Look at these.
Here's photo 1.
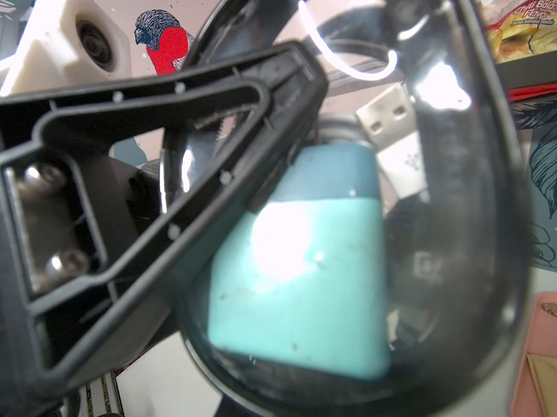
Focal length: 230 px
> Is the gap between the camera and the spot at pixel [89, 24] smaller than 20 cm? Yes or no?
yes
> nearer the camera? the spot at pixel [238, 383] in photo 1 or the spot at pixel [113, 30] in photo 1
Of the spot at pixel [238, 383] in photo 1 and the spot at pixel [113, 30] in photo 1, the camera is closer to the spot at pixel [238, 383] in photo 1.
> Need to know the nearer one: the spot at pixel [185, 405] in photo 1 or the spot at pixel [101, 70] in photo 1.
Between the spot at pixel [185, 405] in photo 1 and the spot at pixel [101, 70] in photo 1, the lens is nearest to the spot at pixel [101, 70] in photo 1.
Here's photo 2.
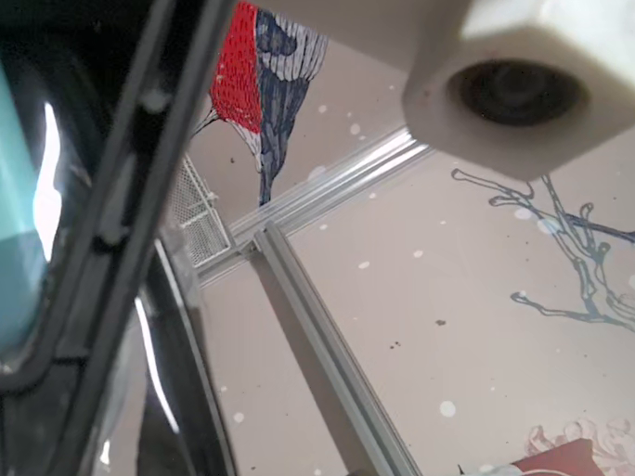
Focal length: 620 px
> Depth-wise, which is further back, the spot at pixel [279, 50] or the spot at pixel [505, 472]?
Of the spot at pixel [279, 50] and the spot at pixel [505, 472], the one with the larger depth is the spot at pixel [279, 50].
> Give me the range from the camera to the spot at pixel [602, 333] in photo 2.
The range from the camera to the spot at pixel [602, 333] in photo 2 is 75.4 cm.
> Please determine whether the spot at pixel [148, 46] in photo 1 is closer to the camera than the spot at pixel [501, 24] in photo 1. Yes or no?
no
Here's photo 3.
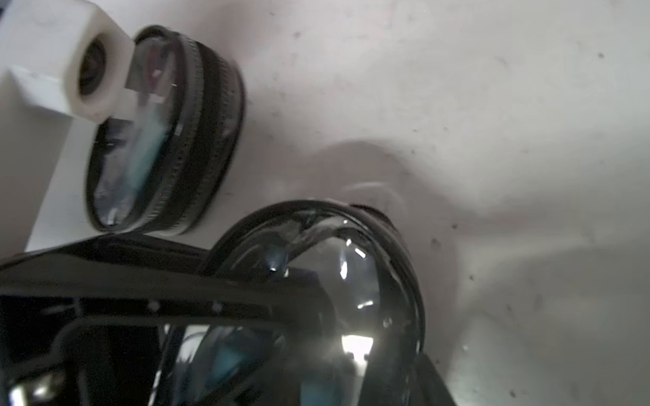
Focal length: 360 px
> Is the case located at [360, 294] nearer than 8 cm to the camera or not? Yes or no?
no
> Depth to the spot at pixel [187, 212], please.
The photo places the spot at pixel [187, 212] at a depth of 19.4 cm.
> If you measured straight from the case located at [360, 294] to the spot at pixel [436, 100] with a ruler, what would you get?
The distance of the case located at [360, 294] from the spot at pixel [436, 100] is about 6.9 cm.
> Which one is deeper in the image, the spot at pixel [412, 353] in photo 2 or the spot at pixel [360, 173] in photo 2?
Between the spot at pixel [360, 173] in photo 2 and the spot at pixel [412, 353] in photo 2, the greater distance from the camera belongs to the spot at pixel [360, 173] in photo 2.
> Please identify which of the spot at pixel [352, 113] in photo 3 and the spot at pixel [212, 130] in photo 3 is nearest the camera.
For the spot at pixel [352, 113] in photo 3 versus the spot at pixel [212, 130] in photo 3, closer to the camera is the spot at pixel [352, 113] in photo 3.
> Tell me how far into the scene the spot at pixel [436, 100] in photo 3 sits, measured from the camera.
The spot at pixel [436, 100] in photo 3 sits 12.6 cm from the camera.
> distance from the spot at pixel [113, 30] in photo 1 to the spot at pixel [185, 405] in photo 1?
A straight line from the spot at pixel [113, 30] in photo 1 to the spot at pixel [185, 405] in photo 1 would be 52.3 cm long.
